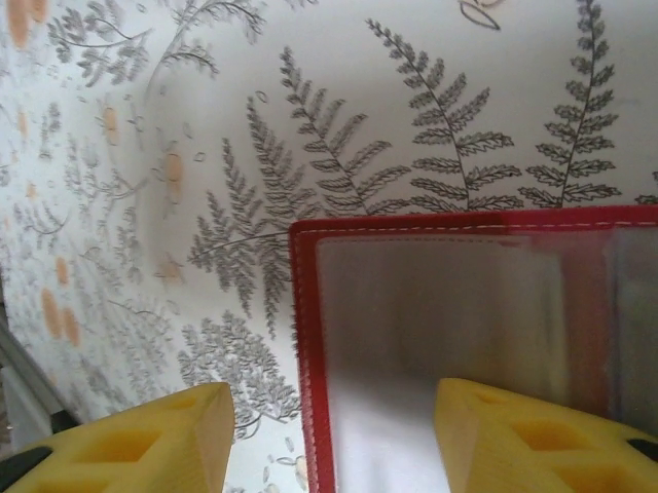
(1) is the surface at x=147, y=52 more distant from the lens than the shiny grey pocket near x=442, y=308
Yes or no?
Solution: Yes
(2) Which would the camera see as farther away: the surface at x=599, y=365 or the surface at x=144, y=183? Tell me briefly.
Solution: The surface at x=144, y=183, it's more distant.
(3) Which object lies further away from the lens, the surface at x=94, y=356 or the surface at x=454, y=282? Tell me briefly.
Solution: The surface at x=94, y=356 is further away.
(4) What's the depth to the surface at x=361, y=105? I need it in inches. Tell me briefly.
Solution: Maybe 3.9 inches.
(5) What depth would a depth sensor at the camera report for the surface at x=382, y=327? I need it in inches. Tell me briefly.
Solution: Somewhere near 4.0 inches.
(6) The shiny grey pocket near x=442, y=308 is how far from the surface at x=144, y=183? I need it in inches. Tell me briefly.
Solution: Approximately 5.6 inches.
